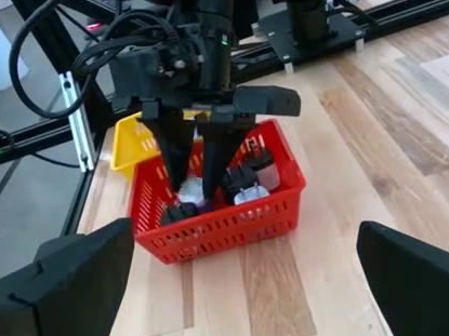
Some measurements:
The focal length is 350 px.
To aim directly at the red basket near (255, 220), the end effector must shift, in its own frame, down.
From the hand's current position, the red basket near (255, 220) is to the right.
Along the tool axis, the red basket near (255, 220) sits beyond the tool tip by 0.16m.
